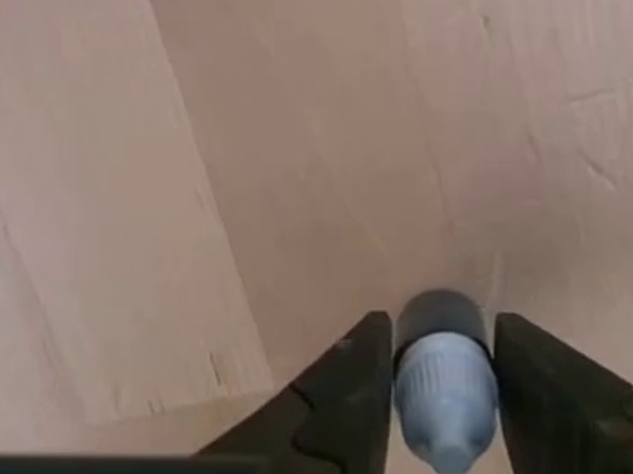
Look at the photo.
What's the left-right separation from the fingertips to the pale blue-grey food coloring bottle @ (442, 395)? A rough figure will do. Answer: 2 mm to the left, roughly.
